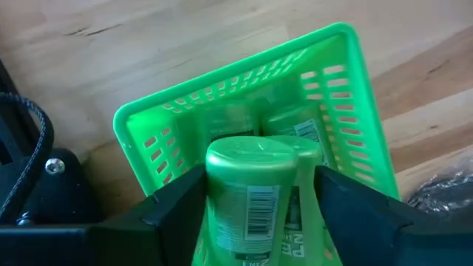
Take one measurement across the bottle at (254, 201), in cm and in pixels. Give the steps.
Physical size ≈ 3.1 cm
Endpoints: (208, 201), (288, 201)
Size in the image = 288 - 208 = 80 px
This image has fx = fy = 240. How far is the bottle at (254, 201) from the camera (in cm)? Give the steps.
Distance from the camera = focal length * physical size / size in the image = 240 * 3.1 / 80 = 9.3 cm
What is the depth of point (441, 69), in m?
0.187
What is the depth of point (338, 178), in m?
0.085
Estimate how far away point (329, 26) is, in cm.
11.0
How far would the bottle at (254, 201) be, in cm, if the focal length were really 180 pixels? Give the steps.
Distance from the camera = focal length * physical size / size in the image = 180 * 3.1 / 80 = 7.0 cm
